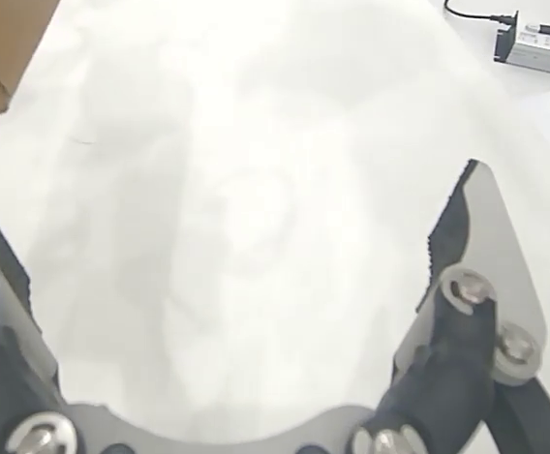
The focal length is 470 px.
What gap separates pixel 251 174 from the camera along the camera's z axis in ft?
0.961

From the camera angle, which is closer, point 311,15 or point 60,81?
point 60,81

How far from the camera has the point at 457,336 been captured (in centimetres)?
8.1

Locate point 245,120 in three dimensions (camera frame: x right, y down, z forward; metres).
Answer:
(-0.020, -0.073, 0.315)

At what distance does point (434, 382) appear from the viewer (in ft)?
0.241

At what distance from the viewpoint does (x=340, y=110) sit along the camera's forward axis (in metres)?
0.322

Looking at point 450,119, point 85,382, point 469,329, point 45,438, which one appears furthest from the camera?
point 450,119

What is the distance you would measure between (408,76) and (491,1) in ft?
4.018

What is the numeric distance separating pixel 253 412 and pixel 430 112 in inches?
8.80

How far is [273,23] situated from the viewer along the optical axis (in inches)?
14.56

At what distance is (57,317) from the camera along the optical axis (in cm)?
24.4

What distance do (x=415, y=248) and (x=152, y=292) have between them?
0.481ft

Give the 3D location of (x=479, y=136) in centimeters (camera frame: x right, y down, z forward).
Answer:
(13.5, -6.0, 31.4)

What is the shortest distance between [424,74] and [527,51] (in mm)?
999

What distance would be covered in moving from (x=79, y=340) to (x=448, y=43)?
0.336 meters

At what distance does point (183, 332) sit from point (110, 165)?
121 millimetres

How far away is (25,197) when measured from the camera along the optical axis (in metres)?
0.278

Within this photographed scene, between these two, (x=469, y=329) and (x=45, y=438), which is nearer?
(x=45, y=438)

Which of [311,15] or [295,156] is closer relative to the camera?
[295,156]

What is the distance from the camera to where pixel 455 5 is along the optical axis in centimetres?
130.3

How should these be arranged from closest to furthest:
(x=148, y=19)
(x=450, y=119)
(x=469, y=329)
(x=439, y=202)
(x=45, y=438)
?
(x=45, y=438), (x=469, y=329), (x=439, y=202), (x=450, y=119), (x=148, y=19)

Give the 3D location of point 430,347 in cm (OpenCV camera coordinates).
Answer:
(2.4, 1.9, 8.0)

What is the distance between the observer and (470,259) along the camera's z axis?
3.89 inches
